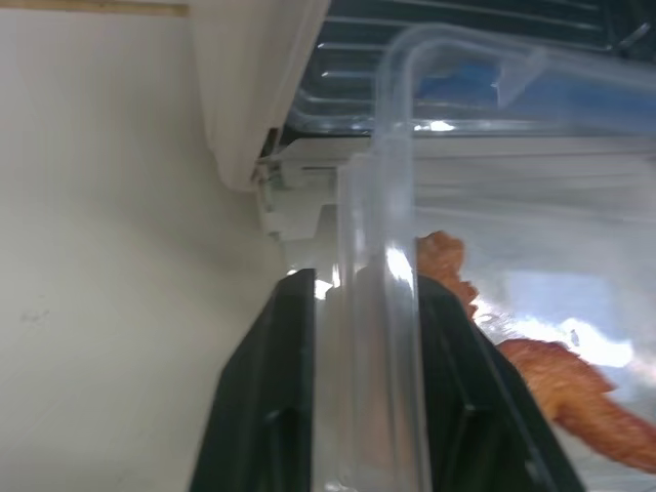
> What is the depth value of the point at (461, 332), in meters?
0.069 m
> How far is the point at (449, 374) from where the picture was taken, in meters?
0.064 m
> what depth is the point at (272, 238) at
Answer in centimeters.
14.9 cm
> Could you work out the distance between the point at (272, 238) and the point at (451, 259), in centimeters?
6.4 cm
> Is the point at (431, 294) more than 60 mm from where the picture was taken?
yes
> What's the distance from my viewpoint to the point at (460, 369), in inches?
2.5 in
